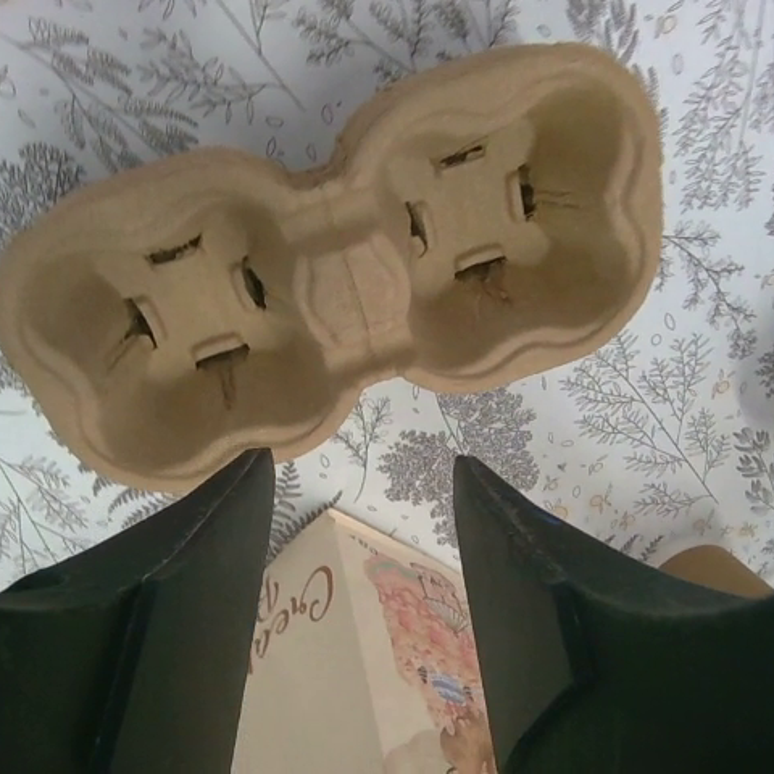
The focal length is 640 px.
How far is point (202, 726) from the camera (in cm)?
8.7
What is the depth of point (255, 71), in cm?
23.3
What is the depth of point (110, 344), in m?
0.218
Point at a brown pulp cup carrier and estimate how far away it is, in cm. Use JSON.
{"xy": [202, 310], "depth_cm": 23.9}
